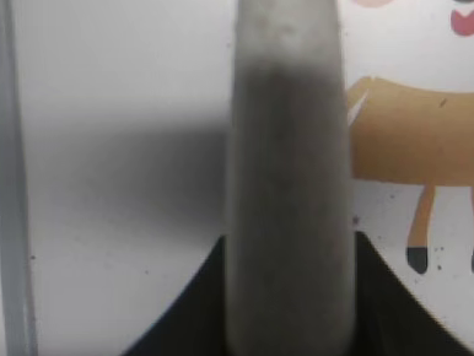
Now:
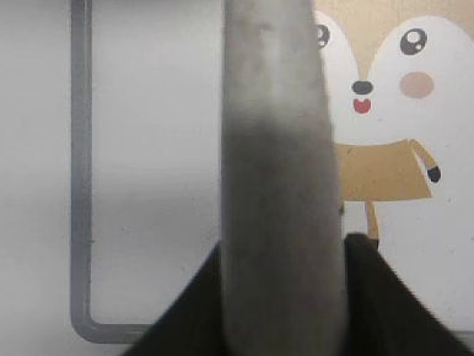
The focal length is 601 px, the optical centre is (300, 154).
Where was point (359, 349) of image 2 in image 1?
on the gripper
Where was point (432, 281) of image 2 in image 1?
out of view
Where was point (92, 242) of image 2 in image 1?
[34, 259]
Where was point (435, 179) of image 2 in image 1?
out of view
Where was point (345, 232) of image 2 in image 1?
[438, 237]
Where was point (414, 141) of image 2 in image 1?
out of view
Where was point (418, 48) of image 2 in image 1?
out of view
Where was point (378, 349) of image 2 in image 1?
on the gripper
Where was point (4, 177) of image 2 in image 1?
out of view
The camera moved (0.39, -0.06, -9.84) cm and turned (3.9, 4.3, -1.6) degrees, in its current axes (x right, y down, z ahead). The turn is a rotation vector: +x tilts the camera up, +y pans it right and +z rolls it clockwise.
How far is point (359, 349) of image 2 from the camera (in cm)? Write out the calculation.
In image 1: it moves with the camera, so can't triangulate
Estimated depth ≈ 9.0 cm
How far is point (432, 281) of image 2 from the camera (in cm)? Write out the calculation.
In image 1: out of view, so can't triangulate
Estimated depth ≈ 25.4 cm
